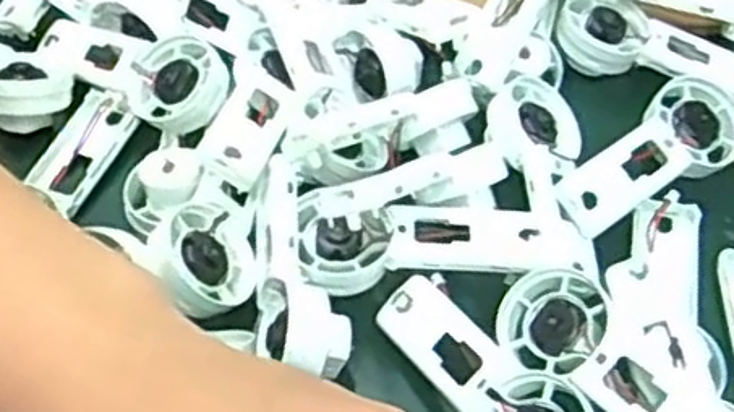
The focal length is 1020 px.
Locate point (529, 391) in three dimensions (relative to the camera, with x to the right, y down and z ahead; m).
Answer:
(0.052, 0.060, 0.326)

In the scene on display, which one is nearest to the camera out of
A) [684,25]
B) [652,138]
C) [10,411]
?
[10,411]

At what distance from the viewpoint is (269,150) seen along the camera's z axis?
38.1 cm

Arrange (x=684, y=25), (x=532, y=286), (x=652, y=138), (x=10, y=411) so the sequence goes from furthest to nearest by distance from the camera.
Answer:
(x=684, y=25) → (x=652, y=138) → (x=532, y=286) → (x=10, y=411)

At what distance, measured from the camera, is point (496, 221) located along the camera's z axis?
1.211 ft

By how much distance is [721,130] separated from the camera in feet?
1.343

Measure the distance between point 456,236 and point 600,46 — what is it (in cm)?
13.0

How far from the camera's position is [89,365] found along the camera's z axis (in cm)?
22.4

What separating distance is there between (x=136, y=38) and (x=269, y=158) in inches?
3.95

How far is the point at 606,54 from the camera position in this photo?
440 mm

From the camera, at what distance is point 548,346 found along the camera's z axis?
1.130 ft

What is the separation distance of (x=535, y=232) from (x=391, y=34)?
0.370ft

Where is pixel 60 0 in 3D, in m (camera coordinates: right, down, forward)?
(-0.136, -0.091, 0.459)

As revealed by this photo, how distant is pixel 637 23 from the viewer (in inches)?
17.66

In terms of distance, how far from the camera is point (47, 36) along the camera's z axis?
1.491ft

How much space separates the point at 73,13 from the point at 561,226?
0.237 m

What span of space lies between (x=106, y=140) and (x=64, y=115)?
22 mm

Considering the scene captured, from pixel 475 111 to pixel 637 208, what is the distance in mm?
76

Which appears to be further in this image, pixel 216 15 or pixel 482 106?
pixel 216 15

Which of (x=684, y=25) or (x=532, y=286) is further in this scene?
(x=684, y=25)

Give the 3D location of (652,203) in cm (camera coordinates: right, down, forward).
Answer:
(11.0, -0.1, 38.9)

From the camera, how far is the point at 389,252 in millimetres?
361
